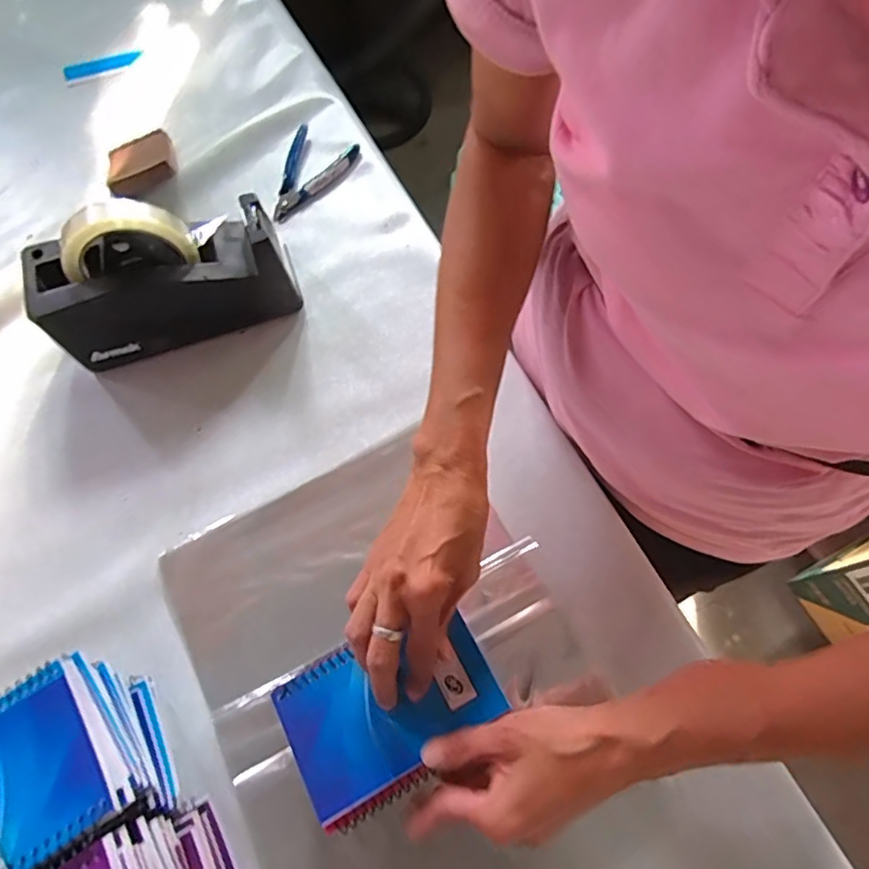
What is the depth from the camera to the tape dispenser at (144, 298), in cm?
49.5
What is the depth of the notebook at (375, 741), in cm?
36.4
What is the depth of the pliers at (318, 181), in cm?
61.0
